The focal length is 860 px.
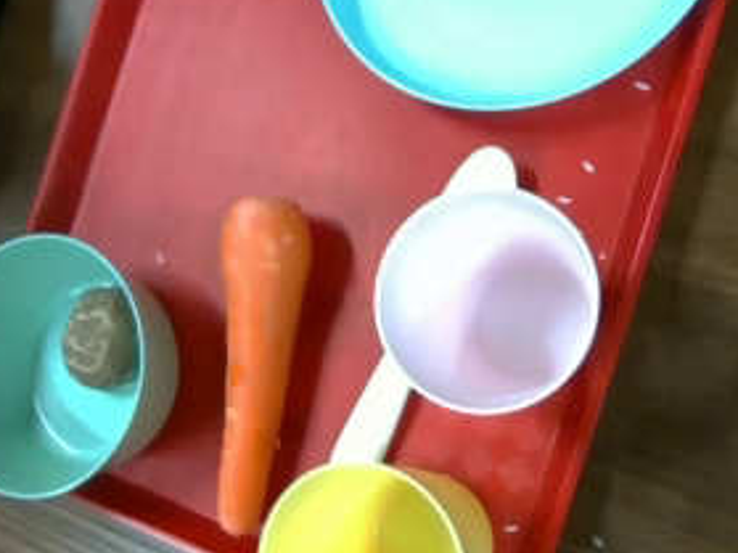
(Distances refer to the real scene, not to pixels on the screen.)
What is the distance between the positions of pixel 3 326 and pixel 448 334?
23.0 centimetres

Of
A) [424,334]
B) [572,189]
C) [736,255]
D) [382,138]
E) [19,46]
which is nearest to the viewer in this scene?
[424,334]

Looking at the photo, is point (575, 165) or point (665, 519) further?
point (575, 165)

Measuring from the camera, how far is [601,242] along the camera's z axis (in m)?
0.353

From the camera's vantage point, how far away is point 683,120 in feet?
1.097

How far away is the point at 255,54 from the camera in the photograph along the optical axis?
1.415ft

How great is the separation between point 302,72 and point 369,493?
204 millimetres

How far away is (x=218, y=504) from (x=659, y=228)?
227 millimetres

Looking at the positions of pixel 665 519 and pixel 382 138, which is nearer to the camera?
pixel 665 519

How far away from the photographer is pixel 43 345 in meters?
0.442

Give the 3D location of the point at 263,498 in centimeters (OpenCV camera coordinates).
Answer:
(-4.8, 10.2, 39.3)

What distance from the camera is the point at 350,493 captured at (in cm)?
32.3

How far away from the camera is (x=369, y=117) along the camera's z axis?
403mm

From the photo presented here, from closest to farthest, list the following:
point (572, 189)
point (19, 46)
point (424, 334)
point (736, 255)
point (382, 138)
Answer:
point (424, 334) < point (736, 255) < point (572, 189) < point (382, 138) < point (19, 46)

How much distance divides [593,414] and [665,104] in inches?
5.14

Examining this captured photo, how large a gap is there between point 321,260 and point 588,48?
15.0cm

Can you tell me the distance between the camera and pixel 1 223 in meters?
0.479

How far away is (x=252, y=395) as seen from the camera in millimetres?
372

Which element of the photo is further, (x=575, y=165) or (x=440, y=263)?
(x=575, y=165)

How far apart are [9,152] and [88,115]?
60 millimetres

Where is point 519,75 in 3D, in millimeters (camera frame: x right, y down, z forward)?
(66, -87, 373)

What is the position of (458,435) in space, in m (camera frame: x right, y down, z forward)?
(0.039, 0.068, 0.363)

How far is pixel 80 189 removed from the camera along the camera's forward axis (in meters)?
0.459
